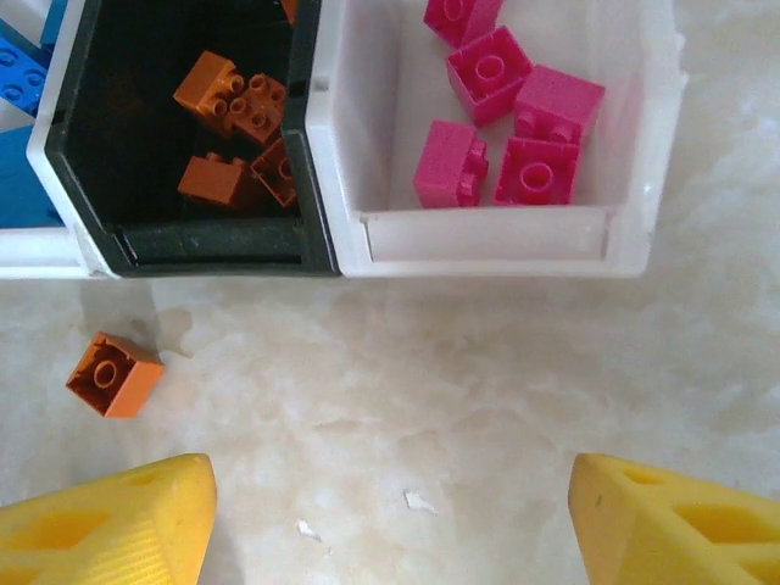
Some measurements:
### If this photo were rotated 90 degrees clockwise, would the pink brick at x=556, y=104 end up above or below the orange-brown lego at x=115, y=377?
below

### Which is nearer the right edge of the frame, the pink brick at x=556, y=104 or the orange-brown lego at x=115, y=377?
the pink brick

